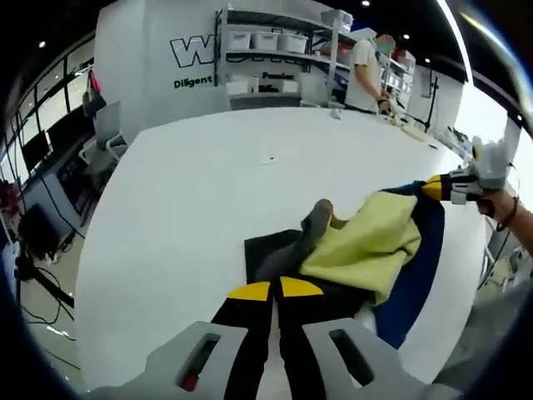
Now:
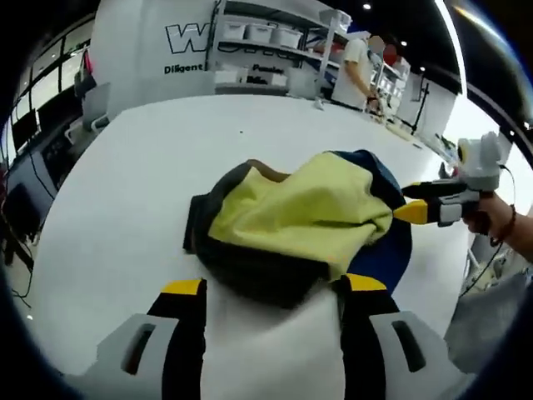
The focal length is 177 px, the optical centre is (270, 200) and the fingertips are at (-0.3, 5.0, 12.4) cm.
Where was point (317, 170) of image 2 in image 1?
[373, 211]
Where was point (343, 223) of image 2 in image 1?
[384, 253]
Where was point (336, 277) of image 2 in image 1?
[380, 302]
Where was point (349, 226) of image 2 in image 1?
[386, 254]
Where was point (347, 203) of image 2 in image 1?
[393, 237]
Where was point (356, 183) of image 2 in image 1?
[403, 217]
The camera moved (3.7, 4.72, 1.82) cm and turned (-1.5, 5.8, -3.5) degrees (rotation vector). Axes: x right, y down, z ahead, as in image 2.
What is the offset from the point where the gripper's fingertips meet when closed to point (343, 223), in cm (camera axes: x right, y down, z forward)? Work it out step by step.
Match in image 1: (384, 253)
Lens distortion: too large to triangulate
Estimated depth ~ 17.3 cm
Right of the camera ~ 7.7 cm
Down from the camera ~ 2.5 cm
From the fingertips = (right, down, depth) - fingertips = (7.7, 2.5, 17.3) - (-0.3, 5.0, 12.4) = (8.0, -2.5, 4.9) cm
Between the fingers? no
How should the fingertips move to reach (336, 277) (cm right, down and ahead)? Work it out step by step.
Match in image 1: (380, 302)
Lens distortion: too large to triangulate
Estimated depth ~ 14.0 cm
Right of the camera ~ 5.9 cm
Down from the camera ~ 7.0 cm
From the fingertips = (right, down, depth) - fingertips = (5.9, 7.0, 14.0) - (-0.3, 5.0, 12.4) = (6.2, 2.0, 1.6) cm
Between the fingers? no
